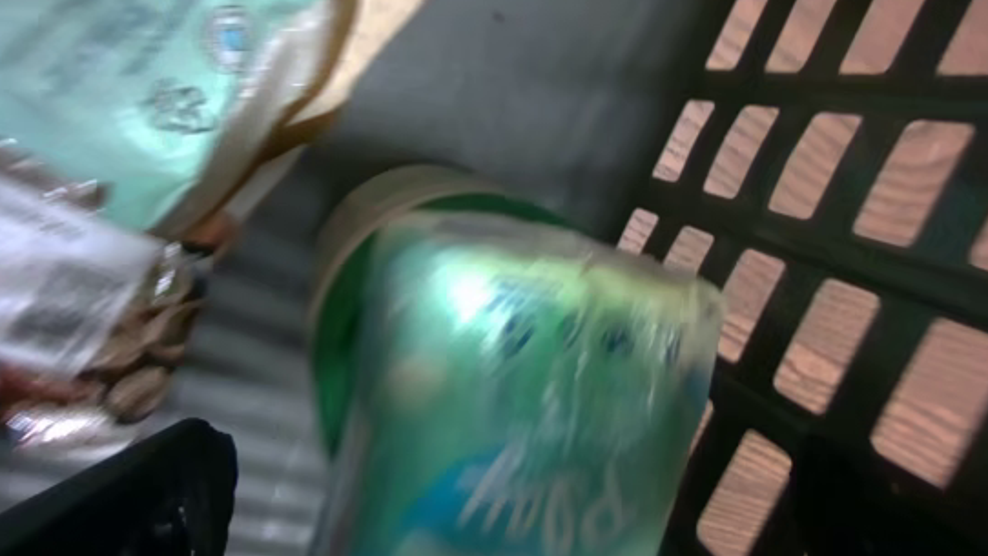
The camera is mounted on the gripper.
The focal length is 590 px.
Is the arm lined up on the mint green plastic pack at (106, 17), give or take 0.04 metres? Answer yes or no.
no
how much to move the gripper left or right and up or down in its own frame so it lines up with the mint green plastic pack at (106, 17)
0.072 metres to the left / 0.062 metres up
